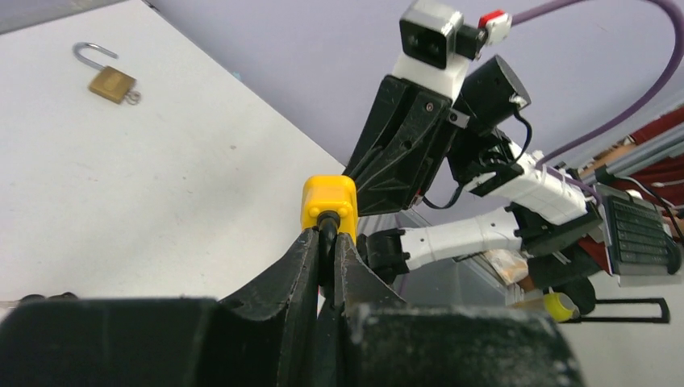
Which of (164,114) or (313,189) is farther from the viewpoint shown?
(164,114)

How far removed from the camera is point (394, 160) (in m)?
0.262

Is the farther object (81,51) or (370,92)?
(370,92)

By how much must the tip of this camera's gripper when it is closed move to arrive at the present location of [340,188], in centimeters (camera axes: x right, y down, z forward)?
(0.5, -2.1, 1.9)

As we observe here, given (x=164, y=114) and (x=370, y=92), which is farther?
(x=370, y=92)

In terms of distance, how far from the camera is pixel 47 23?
0.619 meters

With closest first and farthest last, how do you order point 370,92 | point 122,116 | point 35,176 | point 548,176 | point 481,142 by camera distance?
point 481,142 → point 548,176 → point 35,176 → point 122,116 → point 370,92

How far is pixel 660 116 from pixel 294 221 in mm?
758

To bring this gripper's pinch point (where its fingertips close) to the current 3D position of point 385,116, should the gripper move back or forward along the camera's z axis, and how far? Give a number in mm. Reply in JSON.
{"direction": "forward", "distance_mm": 124}

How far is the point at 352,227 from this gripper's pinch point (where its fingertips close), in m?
0.017

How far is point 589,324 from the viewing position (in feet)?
7.427

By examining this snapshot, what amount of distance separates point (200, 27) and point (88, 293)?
0.652 m

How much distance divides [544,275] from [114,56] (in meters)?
0.906

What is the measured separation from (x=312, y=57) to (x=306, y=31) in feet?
0.182

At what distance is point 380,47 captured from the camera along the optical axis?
0.729 meters

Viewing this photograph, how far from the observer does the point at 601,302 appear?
1.775 m

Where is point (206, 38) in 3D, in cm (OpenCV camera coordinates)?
(-32.6, -38.8, 84.2)

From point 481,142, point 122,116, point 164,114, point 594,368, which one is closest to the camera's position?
point 481,142

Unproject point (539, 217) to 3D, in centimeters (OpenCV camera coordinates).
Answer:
(31.1, 3.0, 54.2)

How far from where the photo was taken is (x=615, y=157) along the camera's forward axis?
698mm

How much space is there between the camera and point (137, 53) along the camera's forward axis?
698 millimetres

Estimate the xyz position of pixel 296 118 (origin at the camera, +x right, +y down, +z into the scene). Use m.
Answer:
(-0.113, -0.204, 0.904)

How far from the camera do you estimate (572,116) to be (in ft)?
2.412

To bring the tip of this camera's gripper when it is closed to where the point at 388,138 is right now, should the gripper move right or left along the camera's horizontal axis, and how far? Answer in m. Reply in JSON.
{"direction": "right", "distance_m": 0.044}

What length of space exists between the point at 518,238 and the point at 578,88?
14.90 inches

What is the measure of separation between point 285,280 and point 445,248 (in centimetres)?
53.6

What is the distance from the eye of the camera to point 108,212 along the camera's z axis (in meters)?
0.520
